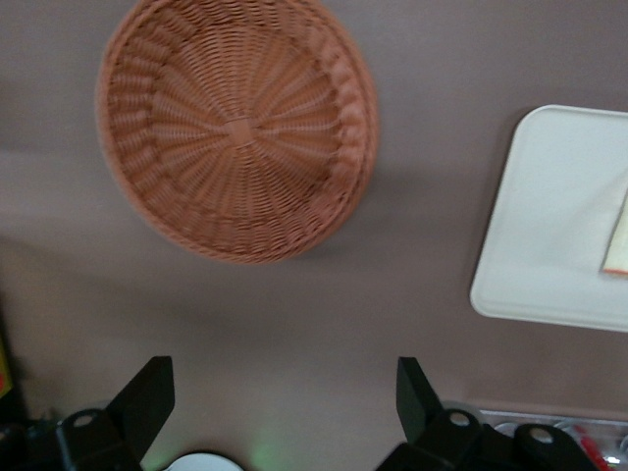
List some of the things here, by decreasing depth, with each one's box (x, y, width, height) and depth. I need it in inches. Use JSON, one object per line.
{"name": "clear plastic container", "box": [482, 410, 146, 61], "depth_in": 22.3}
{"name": "white plastic tray", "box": [471, 105, 157, 227], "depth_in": 17.8}
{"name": "brown wicker basket", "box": [97, 0, 281, 263], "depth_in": 17.2}

